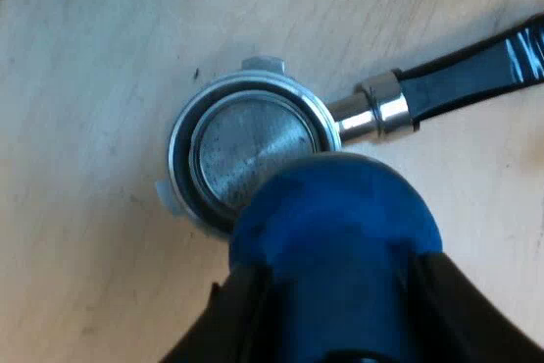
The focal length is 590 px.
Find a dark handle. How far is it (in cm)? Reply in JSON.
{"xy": [543, 50], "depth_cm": 22.4}
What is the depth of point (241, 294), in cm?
10.0
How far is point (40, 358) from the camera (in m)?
0.226
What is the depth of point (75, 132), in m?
0.229
